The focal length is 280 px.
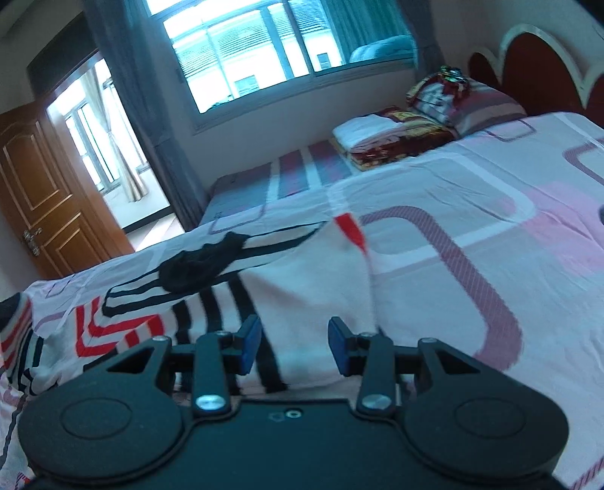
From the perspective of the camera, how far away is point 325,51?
238.6 cm

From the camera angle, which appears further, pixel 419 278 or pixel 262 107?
pixel 262 107

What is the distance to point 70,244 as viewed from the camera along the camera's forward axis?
1575 millimetres

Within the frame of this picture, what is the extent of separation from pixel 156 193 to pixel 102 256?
1569 millimetres

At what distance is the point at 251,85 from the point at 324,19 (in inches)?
62.67

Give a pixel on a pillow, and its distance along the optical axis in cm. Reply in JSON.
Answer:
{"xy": [479, 102], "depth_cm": 96.3}

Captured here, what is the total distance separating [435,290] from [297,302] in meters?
0.128

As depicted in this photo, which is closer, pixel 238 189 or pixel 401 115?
pixel 401 115

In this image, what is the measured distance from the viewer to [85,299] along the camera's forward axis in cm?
44.4

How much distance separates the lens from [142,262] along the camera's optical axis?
1.565ft

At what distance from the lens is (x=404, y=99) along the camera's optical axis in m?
1.592

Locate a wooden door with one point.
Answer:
(45, 192)

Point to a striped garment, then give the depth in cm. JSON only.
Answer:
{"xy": [211, 302], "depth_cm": 30.6}

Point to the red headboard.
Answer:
(536, 68)

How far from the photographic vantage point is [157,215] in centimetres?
315.2

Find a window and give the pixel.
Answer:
(279, 49)

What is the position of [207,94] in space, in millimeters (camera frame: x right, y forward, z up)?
(-623, 1636, 1135)

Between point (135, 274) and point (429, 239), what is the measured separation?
47.2cm

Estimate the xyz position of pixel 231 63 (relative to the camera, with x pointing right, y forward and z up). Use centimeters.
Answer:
(-45.0, 153.7, 132.4)

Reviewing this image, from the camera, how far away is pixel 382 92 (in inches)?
62.13

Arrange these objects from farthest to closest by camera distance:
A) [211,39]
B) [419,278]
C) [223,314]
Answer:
1. [211,39]
2. [223,314]
3. [419,278]

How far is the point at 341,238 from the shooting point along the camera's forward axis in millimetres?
305
